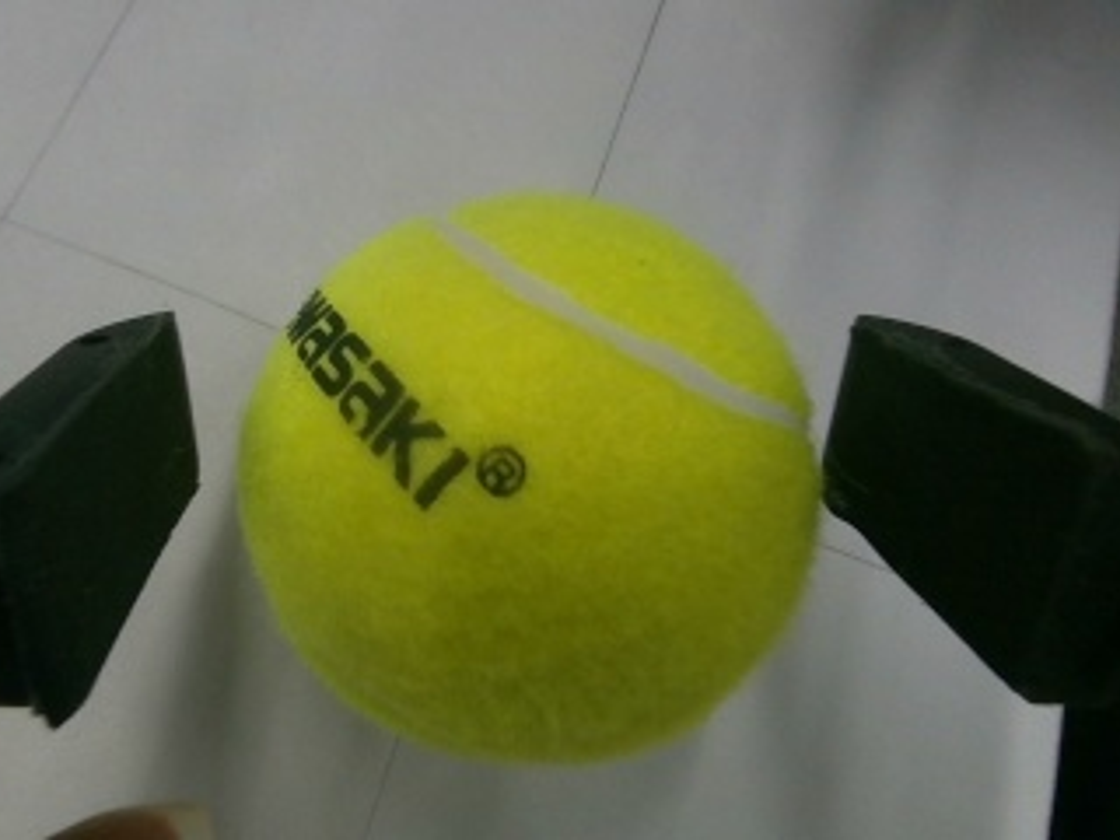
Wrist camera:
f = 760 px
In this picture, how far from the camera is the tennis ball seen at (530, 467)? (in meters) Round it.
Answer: 0.06 meters
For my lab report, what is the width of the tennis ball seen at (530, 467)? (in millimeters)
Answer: 59 millimeters
